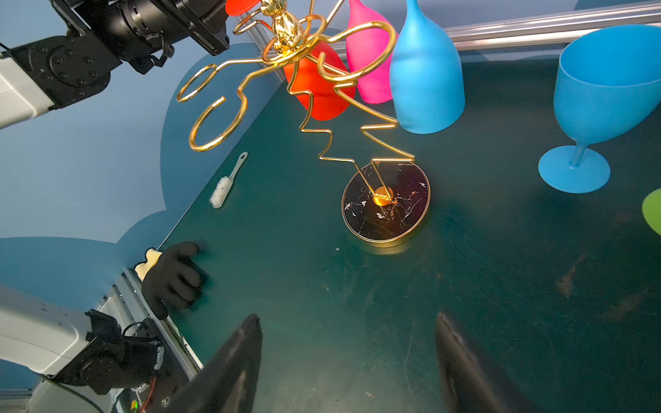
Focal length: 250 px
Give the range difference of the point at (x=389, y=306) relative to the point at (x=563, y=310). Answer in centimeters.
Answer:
9
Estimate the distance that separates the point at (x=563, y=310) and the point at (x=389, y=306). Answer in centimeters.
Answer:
20
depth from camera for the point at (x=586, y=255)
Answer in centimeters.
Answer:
28
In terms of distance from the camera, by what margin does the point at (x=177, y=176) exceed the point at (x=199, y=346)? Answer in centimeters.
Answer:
25
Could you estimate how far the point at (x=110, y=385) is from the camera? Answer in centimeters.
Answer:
44
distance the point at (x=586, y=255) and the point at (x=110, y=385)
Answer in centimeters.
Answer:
69
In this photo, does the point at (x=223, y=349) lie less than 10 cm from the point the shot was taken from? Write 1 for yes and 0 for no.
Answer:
1
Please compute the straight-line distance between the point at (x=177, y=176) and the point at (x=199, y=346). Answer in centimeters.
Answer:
46
